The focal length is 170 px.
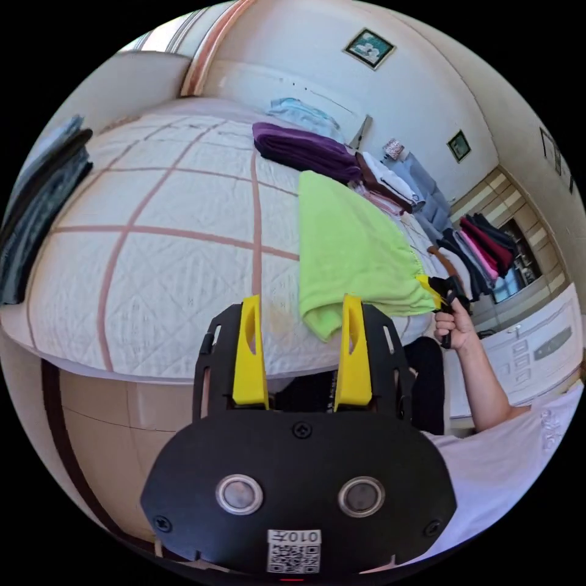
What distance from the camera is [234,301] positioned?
0.674 feet

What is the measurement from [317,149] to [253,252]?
0.479m

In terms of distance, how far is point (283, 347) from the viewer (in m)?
0.231

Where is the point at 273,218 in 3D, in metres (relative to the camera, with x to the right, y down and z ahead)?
(-0.040, -0.148, 0.295)

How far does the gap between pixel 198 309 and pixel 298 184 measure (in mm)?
421

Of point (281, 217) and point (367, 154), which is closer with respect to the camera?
point (281, 217)

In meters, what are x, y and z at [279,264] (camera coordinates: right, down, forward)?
(-0.023, -0.052, 0.255)

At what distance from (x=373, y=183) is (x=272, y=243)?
1.949 ft

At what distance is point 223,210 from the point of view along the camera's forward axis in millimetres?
254

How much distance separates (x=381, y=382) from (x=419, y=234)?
120.9cm

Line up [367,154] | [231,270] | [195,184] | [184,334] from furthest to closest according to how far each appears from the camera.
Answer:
[367,154], [195,184], [231,270], [184,334]

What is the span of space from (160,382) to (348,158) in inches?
32.20

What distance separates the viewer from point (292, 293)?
0.248 metres

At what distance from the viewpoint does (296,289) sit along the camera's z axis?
252 millimetres

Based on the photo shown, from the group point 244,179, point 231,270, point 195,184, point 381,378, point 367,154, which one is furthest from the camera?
point 367,154

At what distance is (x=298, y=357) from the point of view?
0.799 ft

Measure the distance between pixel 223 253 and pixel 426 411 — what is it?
2.087 ft

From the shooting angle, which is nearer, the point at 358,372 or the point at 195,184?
the point at 358,372

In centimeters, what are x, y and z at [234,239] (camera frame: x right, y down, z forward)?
(-9.0, -8.8, 23.6)

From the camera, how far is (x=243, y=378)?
6.9 cm

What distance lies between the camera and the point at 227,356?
0.251 ft

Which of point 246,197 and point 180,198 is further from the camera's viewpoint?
point 246,197

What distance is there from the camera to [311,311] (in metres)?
0.236
